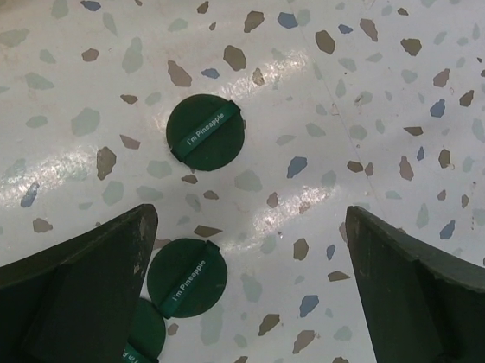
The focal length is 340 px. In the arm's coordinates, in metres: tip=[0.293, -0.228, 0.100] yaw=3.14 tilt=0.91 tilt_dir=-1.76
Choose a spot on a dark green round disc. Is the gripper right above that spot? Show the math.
Dark green round disc: pixel (216, 151)
Spot straight below the gripper: (225, 199)
Offset right in the image ≈ -0.007 m
Offset up in the image ≈ 0.033 m
Image right, in the arm's axes = (cos(yaw), sin(yaw)) = (cos(3.14), sin(3.14)) = (-1.000, 0.002)
Image up, in the arm's axes = (-sin(yaw), cos(yaw)) = (-0.002, -1.000)
Move = offset right × image right + offset up × image up = -0.007 × (-1.000, 0.002) + 0.033 × (-0.002, -1.000) = (0.007, -0.033) m
Target = tip + move = (0.293, -0.228) + (0.007, -0.033) = (0.300, -0.261) m
Distance to move = √(0.007² + (-0.033)²) = 0.034 m
Lined up (within 0.02 m)? 0.034 ≥ 0.02, so no
